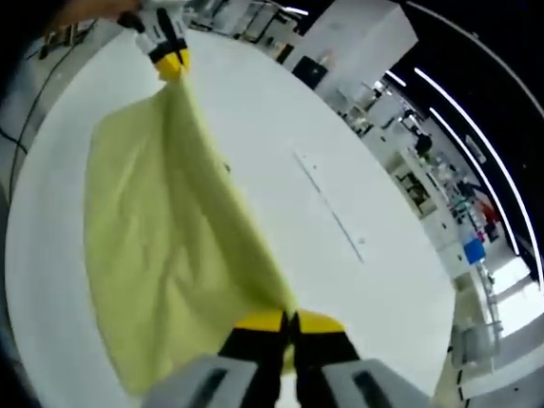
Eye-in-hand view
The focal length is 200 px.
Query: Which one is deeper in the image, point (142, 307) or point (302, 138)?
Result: I think point (302, 138).
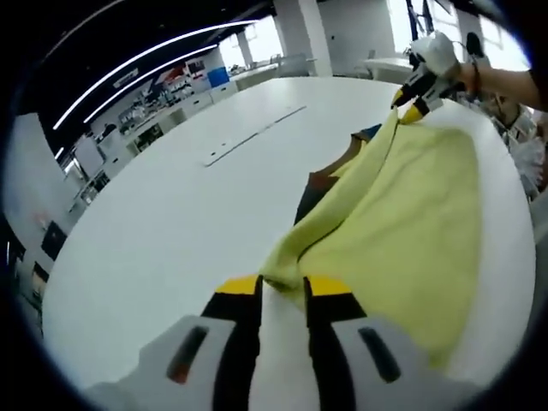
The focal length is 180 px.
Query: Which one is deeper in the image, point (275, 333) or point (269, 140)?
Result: I think point (269, 140).
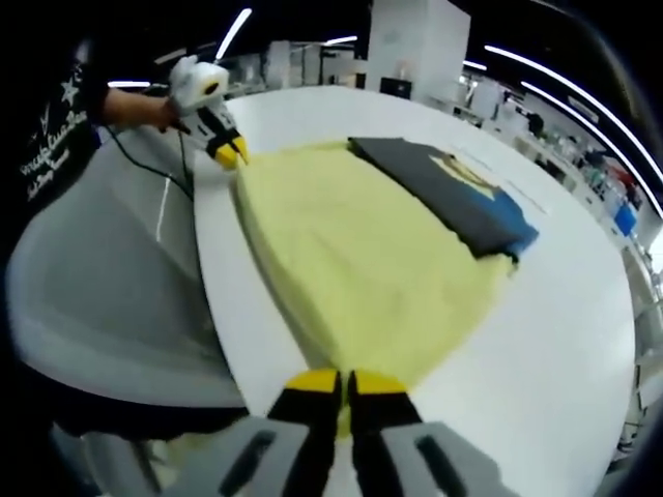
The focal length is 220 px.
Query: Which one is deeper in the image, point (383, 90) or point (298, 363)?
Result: I think point (383, 90).
